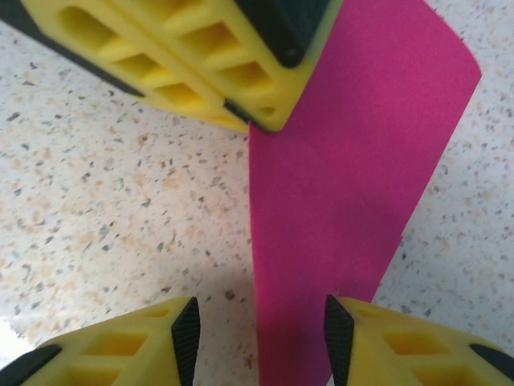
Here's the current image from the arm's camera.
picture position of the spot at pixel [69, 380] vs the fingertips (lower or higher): lower
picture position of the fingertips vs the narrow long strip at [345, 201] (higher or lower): lower
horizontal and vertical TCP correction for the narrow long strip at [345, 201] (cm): right 3.3 and up 1.6
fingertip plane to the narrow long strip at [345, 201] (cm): 4.2
